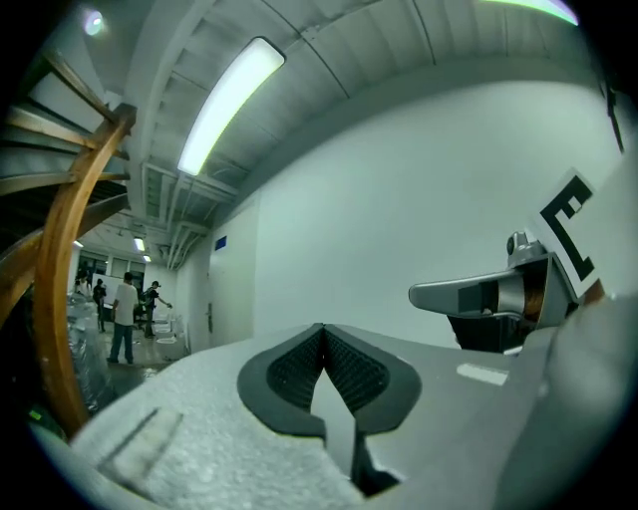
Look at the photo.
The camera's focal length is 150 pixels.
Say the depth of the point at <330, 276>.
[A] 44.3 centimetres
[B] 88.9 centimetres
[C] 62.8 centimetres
[C]
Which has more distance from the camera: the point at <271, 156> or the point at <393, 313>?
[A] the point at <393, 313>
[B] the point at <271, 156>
[B]
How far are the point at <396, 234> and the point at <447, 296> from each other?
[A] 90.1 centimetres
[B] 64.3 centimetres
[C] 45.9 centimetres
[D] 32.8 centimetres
[C]
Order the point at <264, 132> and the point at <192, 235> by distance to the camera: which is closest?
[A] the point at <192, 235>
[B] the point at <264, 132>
[B]
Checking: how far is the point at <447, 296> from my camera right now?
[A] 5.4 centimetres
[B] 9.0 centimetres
[B]
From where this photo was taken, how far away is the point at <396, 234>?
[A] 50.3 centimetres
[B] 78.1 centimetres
[A]
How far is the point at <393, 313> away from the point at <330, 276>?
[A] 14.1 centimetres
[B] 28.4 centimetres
[B]
